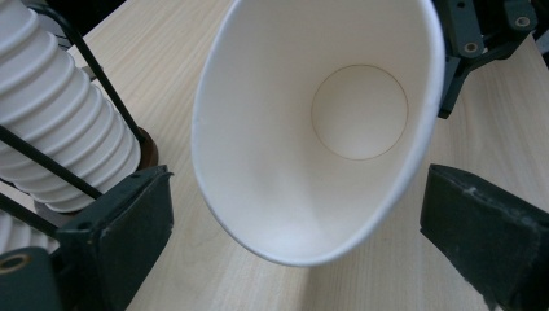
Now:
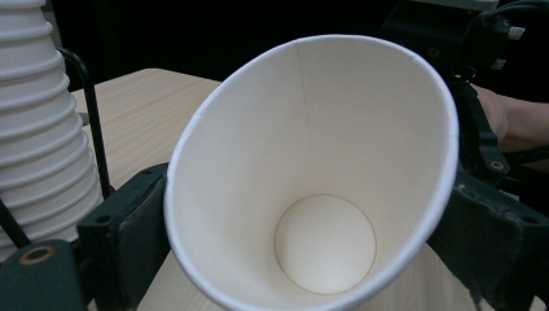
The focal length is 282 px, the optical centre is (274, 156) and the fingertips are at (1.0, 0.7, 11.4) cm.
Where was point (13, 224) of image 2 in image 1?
[74, 179]
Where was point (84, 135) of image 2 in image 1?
[96, 88]
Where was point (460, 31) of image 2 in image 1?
out of view
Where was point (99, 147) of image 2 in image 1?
[114, 96]
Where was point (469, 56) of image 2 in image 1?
out of view
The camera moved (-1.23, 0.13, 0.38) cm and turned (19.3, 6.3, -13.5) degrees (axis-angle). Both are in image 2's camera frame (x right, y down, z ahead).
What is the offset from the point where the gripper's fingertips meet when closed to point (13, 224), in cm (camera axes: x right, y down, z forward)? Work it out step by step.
In image 1: (74, 179)
Lens distortion: small
Corrected for the turn = (74, 179) rotated by (-19.3, -6.3, 13.5) degrees = (-3, 226)
Disparity in x = -3 − 13 = -16 px
Pixels from centre = -3 − 274 = -277 px
Depth = (focal length × move right − pixels from centre × move ahead) / disparity = (282 × (-1.23) − (-277) × 0.38) / (-16) = (-346.86 − (-105.26)) / (-16) = -241.6 / (-16) = 15.1 cm
Right of the camera = (x − centre x) × depth / focal length = (13 − 274) × 15.1 / 282 = -14.0 cm
Down from the camera = (y − centre y) × depth / focal length = (224 − 156) × 15.1 / 282 = 3.6 cm
Offset = (right, down, depth) − fingertips = (-14.0, 3.6, 15.1) − (1.0, 0.7, 11.4) = (-15.0, 2.9, 3.7) cm
Is that point where the fingertips would close? no
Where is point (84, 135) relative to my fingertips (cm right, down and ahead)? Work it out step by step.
In image 1: (96, 88)
Lens distortion: small
Corrected for the turn = (96, 88) rotated by (-19.3, -6.3, 13.5) degrees = (71, 138)
Disparity in x = 71 − 84 = -13 px
Pixels from centre = 71 − 274 = -203 px
Depth = (focal length × move right − pixels from centre × move ahead) / disparity = (282 × (-1.23) − (-203) × 0.38) / (-13) = (-346.86 − (-77.14)) / (-13) = -269.72 / (-13) = 20.7 cm
Right of the camera ≈ -14.1 cm
Down from the camera ≈ -1.5 cm
Offset = (right, down, depth) − fingertips = (-14.1, -1.5, 20.7) − (1.0, 0.7, 11.4) = (-15.1, -2.2, 9.3) cm
Is that point where the fingertips would close? no
